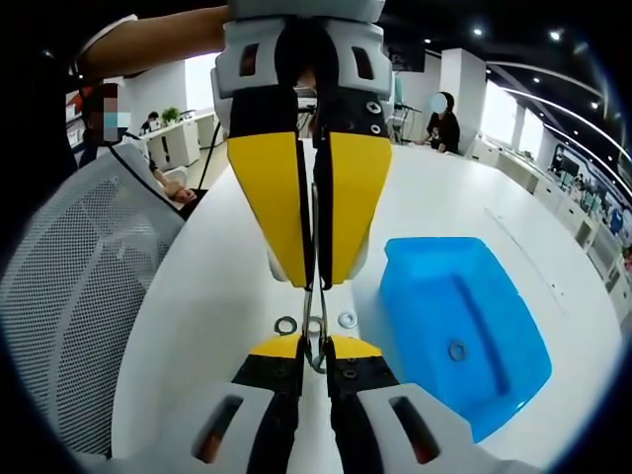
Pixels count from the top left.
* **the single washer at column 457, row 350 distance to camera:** 13.4 centimetres
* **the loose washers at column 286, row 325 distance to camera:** 16.0 centimetres
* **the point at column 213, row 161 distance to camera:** 277.0 centimetres
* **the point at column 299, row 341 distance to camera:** 9.4 centimetres
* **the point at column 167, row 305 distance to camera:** 16.0 centimetres
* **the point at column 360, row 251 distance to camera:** 6.5 centimetres
